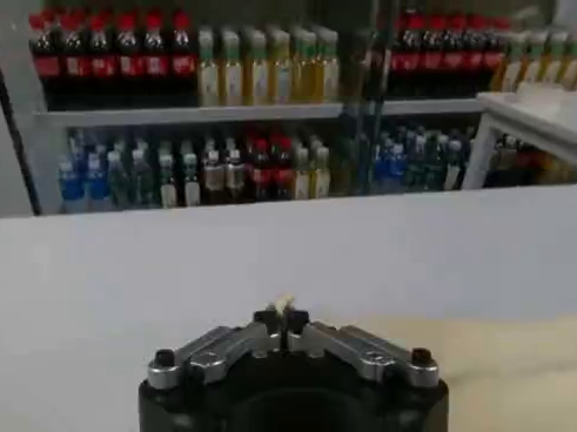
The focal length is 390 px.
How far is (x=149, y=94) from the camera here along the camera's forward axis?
1.093 m

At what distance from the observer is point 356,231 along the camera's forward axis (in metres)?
0.423

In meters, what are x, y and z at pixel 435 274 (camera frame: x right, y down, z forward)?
(0.134, 0.054, 0.367)

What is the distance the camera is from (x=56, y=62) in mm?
982

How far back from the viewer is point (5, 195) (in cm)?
168.7

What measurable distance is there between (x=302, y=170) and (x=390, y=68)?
16.09 inches

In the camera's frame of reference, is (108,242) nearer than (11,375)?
No

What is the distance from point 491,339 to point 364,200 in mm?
231

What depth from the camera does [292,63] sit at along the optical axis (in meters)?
1.141

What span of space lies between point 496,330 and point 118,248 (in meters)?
0.337

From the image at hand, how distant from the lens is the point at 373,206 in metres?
0.481

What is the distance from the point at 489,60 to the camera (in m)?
1.290

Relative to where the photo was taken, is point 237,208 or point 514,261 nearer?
point 514,261

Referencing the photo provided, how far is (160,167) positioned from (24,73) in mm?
429

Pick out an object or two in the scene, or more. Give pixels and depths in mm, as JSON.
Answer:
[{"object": "shirt", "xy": [538, 365], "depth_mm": 280}]

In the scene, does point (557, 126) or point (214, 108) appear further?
point (214, 108)

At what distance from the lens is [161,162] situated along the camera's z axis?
116.0 cm

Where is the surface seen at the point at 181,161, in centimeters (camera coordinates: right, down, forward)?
(-33.7, -17.1, 119.5)
